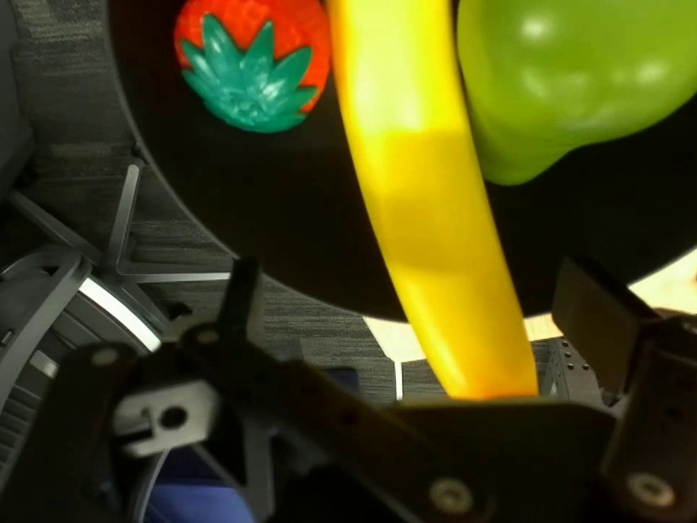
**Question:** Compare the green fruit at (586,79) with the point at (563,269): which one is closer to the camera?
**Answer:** the green fruit at (586,79)

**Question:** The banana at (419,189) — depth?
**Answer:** about 15.8 cm

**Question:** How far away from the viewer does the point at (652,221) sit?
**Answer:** about 15.9 cm

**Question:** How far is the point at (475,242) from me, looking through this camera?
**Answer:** about 16.2 cm

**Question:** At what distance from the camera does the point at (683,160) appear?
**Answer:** about 15.4 cm

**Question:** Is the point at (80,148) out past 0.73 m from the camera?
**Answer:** yes

